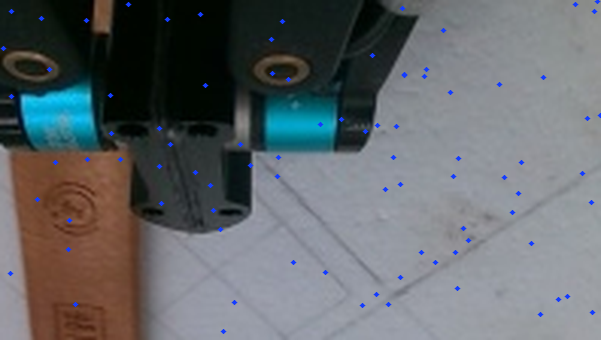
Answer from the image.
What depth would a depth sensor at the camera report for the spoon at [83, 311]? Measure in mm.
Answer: 143mm.
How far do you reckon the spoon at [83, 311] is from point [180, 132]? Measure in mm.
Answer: 86mm.
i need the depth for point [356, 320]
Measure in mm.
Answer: 150mm.
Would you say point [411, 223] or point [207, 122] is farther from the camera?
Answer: Point [411, 223].
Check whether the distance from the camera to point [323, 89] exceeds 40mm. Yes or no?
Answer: Yes.
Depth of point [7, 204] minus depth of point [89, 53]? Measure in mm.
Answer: 70mm.
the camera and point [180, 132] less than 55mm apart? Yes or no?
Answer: No.
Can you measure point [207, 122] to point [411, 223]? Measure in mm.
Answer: 77mm.
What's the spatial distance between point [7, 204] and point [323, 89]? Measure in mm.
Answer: 91mm.
